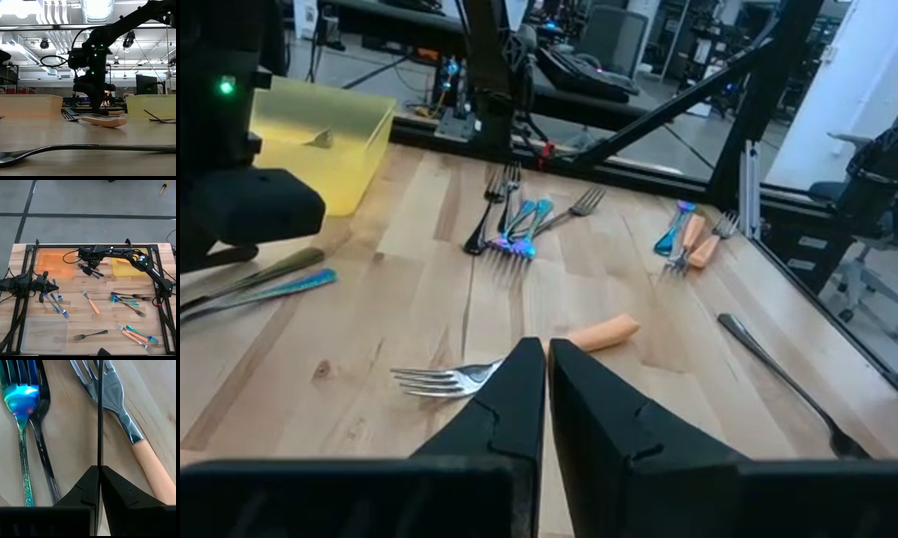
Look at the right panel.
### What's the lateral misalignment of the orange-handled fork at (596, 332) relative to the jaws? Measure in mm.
Right by 60 millimeters

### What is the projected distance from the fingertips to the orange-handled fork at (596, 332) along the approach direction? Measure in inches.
9.2 inches

